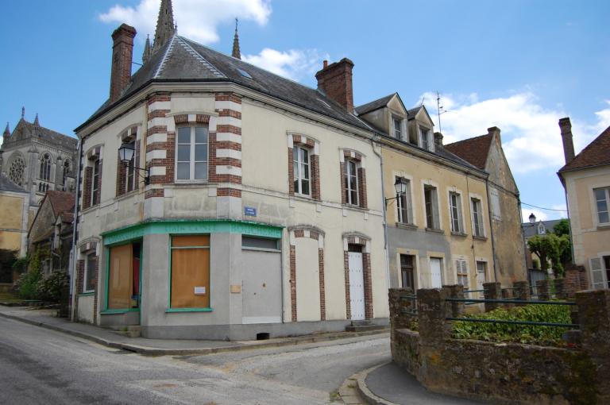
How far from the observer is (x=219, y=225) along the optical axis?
45.0 ft

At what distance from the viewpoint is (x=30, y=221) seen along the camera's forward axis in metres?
56.0

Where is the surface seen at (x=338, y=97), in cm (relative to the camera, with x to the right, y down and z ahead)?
(143, -445, 2159)

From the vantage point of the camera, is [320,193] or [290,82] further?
[290,82]

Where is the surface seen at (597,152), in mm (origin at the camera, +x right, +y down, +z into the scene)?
(13480, -2323, 23531)

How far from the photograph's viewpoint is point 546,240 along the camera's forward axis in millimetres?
36781

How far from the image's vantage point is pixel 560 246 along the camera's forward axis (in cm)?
3866

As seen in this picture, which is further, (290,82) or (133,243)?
(290,82)

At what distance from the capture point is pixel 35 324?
624 inches

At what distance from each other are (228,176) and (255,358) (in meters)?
5.33

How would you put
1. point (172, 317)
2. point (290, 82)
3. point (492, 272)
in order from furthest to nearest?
point (492, 272) → point (290, 82) → point (172, 317)

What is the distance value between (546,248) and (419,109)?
19773 mm

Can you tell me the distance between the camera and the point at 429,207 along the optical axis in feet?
72.7

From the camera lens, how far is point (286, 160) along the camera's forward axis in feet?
52.1

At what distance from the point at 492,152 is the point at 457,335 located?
856 inches

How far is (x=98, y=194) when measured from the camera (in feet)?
55.1

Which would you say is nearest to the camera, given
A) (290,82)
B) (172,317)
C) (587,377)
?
(587,377)

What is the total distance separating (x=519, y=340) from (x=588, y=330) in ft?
4.36

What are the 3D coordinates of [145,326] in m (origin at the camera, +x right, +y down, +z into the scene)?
(-4.11, 3.20, 13.17)

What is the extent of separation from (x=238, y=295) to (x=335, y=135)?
276 inches

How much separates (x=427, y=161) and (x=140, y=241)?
12.9 metres

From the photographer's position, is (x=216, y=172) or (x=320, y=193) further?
(x=320, y=193)

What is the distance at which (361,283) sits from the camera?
57.8 ft
